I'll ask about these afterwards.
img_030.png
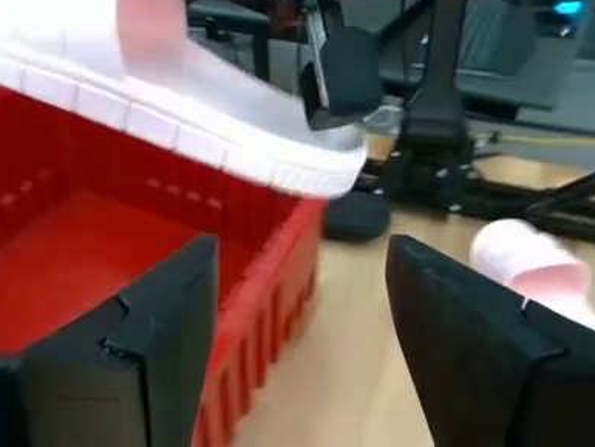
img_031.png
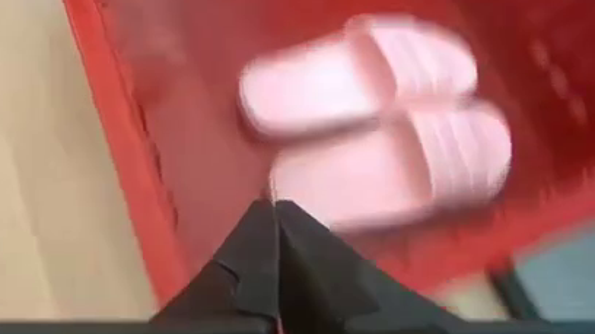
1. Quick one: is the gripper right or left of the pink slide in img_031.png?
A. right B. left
B
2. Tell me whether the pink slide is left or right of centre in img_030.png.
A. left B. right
A
